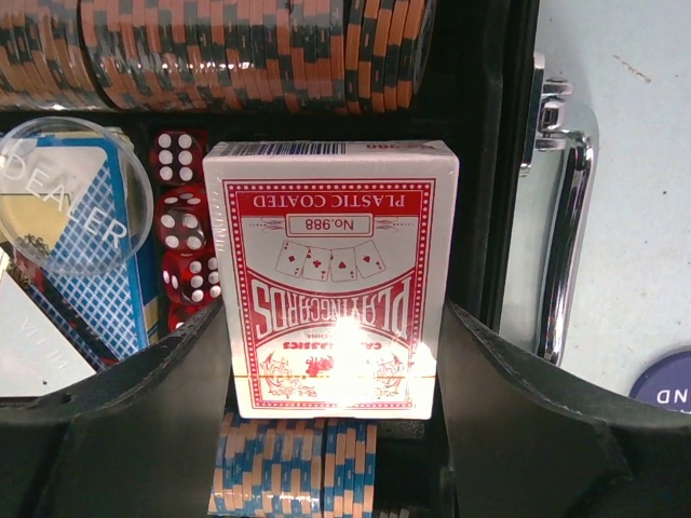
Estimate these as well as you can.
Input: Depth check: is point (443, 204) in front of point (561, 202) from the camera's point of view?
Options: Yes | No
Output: Yes
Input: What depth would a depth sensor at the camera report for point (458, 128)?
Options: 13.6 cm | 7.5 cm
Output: 13.6 cm
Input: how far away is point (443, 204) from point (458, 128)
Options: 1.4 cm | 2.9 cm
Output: 2.9 cm
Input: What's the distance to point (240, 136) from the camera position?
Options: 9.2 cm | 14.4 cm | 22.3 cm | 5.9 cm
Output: 14.4 cm
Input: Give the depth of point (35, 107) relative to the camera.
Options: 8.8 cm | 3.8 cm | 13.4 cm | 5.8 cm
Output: 13.4 cm
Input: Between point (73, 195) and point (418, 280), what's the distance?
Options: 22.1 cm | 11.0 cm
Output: 11.0 cm
